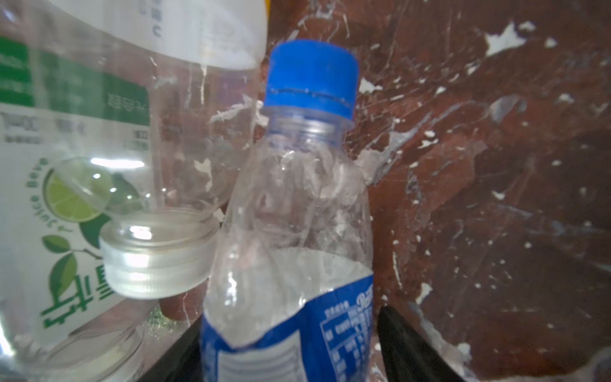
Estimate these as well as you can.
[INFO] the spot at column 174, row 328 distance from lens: 5 inches.
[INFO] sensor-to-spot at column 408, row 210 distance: 4 inches.
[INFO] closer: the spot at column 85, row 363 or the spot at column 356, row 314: The spot at column 356, row 314.
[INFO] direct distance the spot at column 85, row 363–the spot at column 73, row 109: 4 inches.
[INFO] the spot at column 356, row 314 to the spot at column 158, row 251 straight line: 3 inches.
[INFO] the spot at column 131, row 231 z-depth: 3 inches.
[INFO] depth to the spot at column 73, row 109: 3 inches.
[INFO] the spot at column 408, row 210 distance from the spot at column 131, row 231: 4 inches.
